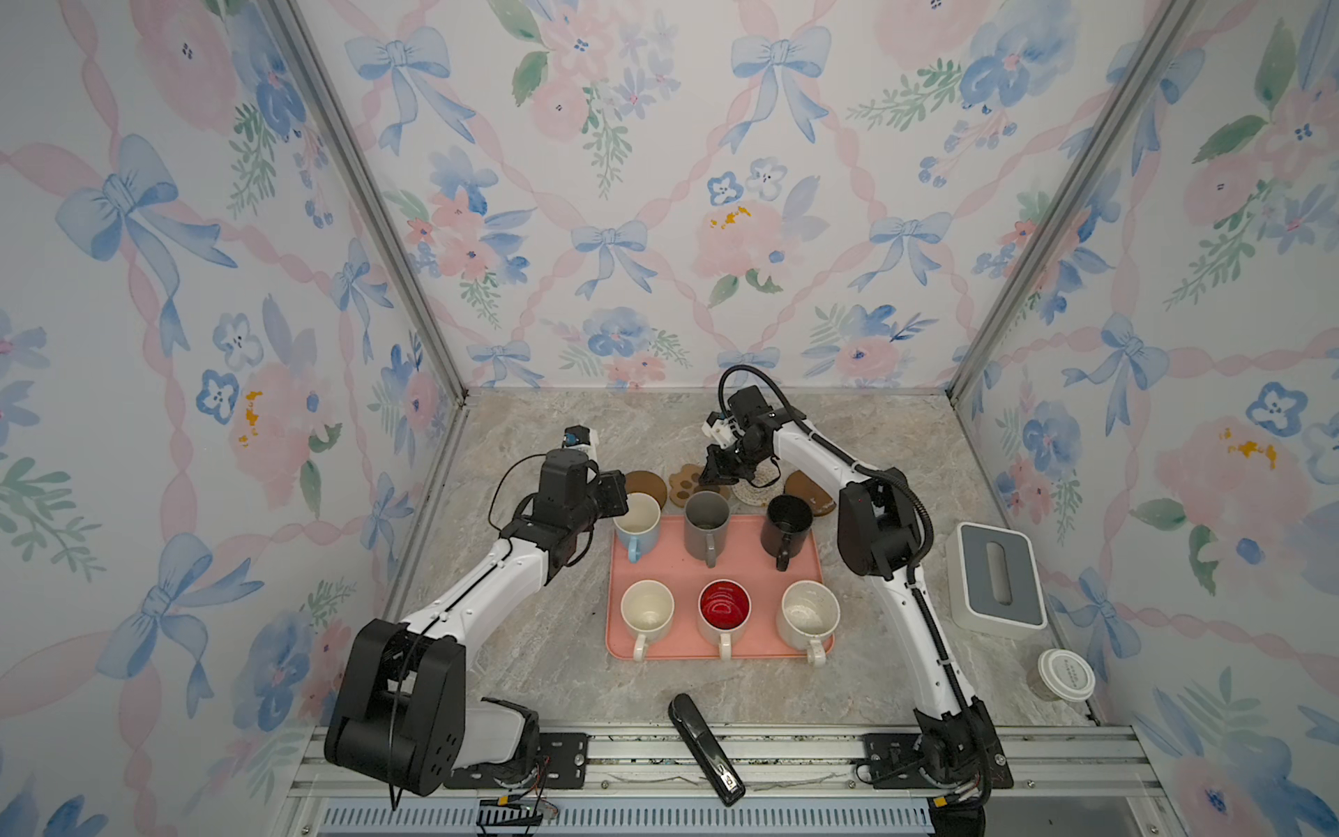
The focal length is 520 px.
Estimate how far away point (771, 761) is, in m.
0.77
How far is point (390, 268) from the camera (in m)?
0.97
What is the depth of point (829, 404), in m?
1.21
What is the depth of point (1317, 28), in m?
0.56
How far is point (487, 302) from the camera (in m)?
1.08
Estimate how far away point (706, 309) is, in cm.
110.2
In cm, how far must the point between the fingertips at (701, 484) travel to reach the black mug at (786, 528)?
19.4
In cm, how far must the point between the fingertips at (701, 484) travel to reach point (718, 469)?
10.9
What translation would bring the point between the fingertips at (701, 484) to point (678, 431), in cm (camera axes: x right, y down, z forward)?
-4.7, -11.0, 9.7
